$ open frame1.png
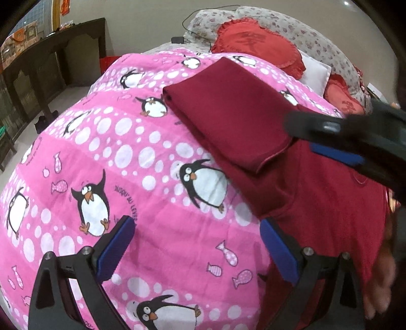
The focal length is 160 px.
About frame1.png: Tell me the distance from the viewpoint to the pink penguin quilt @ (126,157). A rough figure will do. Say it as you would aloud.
one hundred forty-three millimetres
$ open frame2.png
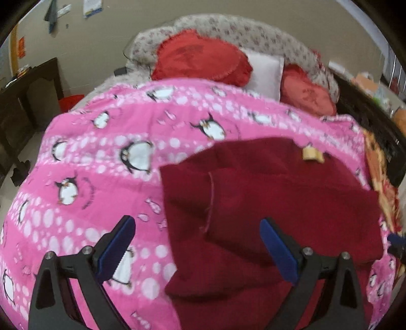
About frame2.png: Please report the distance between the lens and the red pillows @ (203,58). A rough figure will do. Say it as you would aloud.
four hundred seventy-four millimetres
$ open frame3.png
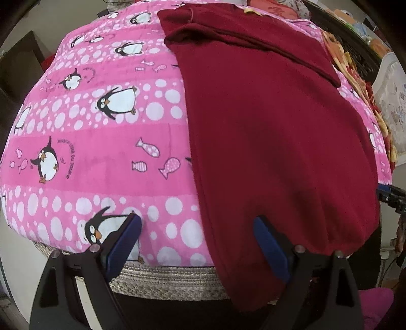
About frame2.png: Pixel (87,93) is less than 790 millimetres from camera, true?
no
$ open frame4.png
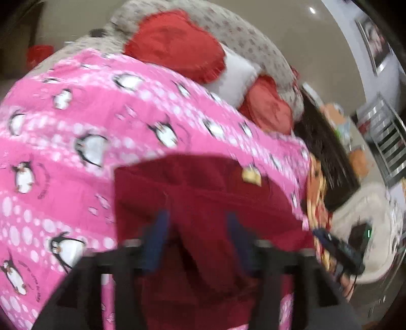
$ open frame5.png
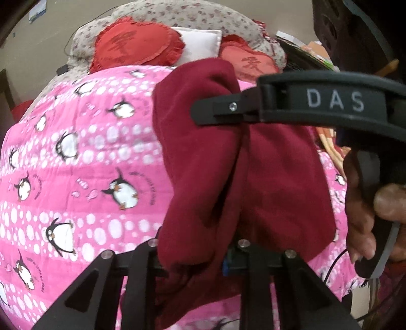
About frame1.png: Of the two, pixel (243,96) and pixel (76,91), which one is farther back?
pixel (76,91)
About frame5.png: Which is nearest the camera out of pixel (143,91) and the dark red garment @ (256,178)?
the dark red garment @ (256,178)
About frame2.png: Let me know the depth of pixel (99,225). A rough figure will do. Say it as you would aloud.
one hundred forty-eight millimetres
